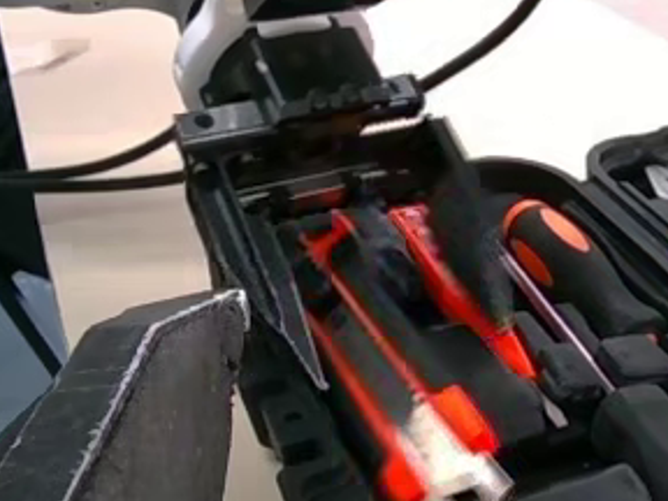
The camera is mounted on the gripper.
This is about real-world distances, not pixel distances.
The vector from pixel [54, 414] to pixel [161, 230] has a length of 0.306 meters.
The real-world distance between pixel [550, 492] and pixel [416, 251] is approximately 0.095 meters.
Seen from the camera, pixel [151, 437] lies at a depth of 0.074 meters.
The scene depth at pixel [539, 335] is 0.270 meters.
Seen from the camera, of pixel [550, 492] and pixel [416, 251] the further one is pixel [416, 251].
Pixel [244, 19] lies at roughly 0.276 meters from the camera.
